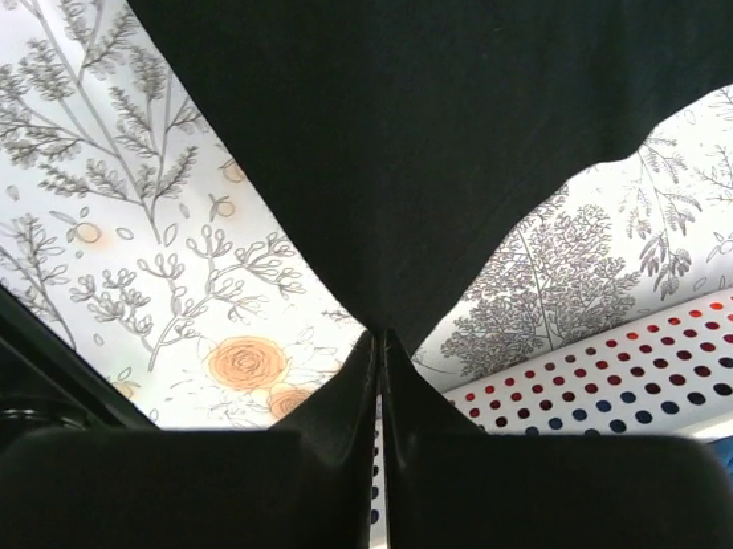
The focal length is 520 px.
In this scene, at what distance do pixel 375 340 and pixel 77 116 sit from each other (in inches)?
5.19

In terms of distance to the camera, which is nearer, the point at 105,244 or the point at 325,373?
the point at 105,244

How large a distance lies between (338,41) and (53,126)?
0.341 ft

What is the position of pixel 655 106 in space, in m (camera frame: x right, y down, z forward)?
(0.114, -0.066, 0.200)

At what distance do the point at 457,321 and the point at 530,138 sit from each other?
102mm

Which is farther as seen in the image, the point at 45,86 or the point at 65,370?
the point at 65,370

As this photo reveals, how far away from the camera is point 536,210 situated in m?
0.229

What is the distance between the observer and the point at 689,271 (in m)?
0.264

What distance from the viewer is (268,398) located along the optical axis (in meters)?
0.281

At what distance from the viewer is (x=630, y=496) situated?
3.1 cm

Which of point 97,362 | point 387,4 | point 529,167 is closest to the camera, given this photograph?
point 387,4

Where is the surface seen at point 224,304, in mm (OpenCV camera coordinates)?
(-64, 14, 239)

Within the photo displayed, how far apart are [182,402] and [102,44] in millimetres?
176

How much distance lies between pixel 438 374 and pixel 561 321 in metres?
0.072

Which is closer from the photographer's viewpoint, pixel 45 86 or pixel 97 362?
pixel 45 86

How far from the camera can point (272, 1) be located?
0.158m

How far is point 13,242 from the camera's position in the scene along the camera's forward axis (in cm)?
20.7

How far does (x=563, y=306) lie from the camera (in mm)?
268

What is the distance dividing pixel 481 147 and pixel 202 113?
0.331ft

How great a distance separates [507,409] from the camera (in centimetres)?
25.6

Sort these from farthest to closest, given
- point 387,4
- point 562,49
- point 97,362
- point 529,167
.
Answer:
point 97,362, point 529,167, point 562,49, point 387,4

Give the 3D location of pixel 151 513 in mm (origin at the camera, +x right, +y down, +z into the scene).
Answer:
(-13, 14, 32)

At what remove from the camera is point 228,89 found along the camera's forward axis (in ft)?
0.573
